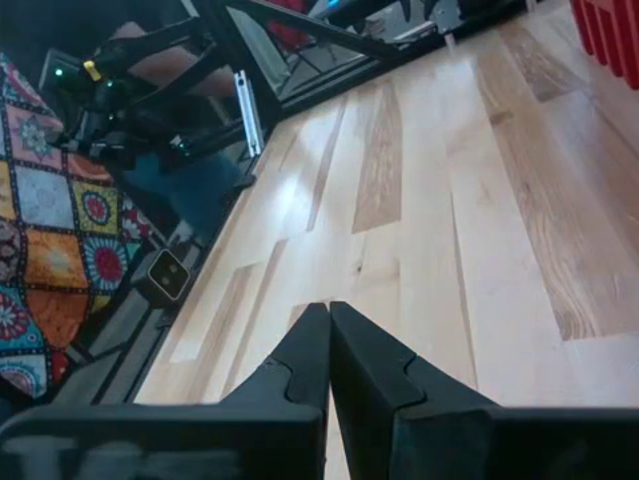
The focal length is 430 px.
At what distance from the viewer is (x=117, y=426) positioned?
34 millimetres

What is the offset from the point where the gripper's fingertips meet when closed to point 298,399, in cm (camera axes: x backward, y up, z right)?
(5.0, -0.3, -0.5)

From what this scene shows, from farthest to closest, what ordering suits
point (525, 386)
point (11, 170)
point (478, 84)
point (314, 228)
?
1. point (11, 170)
2. point (478, 84)
3. point (314, 228)
4. point (525, 386)

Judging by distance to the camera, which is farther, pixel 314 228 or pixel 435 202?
pixel 314 228

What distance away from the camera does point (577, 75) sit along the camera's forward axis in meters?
0.417

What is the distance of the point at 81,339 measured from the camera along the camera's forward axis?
2.016m

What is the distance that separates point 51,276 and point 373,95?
195.9 cm

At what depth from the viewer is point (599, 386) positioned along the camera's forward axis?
0.197 meters

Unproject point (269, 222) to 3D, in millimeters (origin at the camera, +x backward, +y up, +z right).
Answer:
(-483, 20, -57)

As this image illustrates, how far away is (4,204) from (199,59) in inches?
62.81

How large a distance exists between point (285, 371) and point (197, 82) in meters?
0.916

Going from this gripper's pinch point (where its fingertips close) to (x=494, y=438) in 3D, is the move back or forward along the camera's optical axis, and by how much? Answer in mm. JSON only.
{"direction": "back", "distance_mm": 72}

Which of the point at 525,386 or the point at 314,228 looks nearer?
the point at 525,386

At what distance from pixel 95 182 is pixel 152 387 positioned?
2411 millimetres

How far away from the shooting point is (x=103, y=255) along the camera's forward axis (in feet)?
7.515

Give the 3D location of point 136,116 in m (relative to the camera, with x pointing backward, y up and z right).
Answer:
(-0.800, 0.236, -0.351)

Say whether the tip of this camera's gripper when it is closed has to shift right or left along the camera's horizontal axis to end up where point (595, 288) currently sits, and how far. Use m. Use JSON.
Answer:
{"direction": "right", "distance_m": 0.142}

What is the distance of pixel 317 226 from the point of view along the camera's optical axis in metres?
0.426

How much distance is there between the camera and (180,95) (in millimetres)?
870

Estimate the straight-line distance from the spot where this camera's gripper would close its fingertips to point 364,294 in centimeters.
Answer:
21.0

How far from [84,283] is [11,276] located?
0.361 m

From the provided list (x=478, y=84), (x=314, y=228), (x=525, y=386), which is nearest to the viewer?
(x=525, y=386)

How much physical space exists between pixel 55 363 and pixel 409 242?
2064 millimetres

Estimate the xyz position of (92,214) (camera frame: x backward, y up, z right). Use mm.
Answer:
(-2317, 145, -1272)

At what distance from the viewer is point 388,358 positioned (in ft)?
0.243

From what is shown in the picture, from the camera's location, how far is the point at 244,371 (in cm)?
31.3

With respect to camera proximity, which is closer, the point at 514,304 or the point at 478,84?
the point at 514,304
